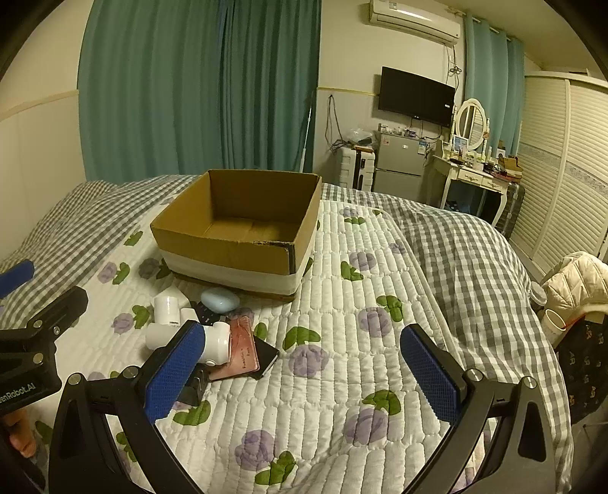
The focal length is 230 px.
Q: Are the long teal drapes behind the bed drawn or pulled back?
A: The drapes behind the bed are drawn closed.
Q: Distance of the pink booklet @ (243, 352) relative to the pale blue case @ (219, 299)? Measure in millimetres. Format: JSON
A: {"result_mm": 88}
Q: From where the camera stands, is the pink booklet @ (243, 352) or the surface at (295, 163) closer? Format: JSON
A: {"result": "pink booklet @ (243, 352)"}
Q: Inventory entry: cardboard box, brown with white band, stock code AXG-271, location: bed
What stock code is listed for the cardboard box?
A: The cardboard box is listed under stock code AXG-271.
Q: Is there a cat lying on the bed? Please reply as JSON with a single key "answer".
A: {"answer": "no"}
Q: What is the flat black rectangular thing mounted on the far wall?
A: A television
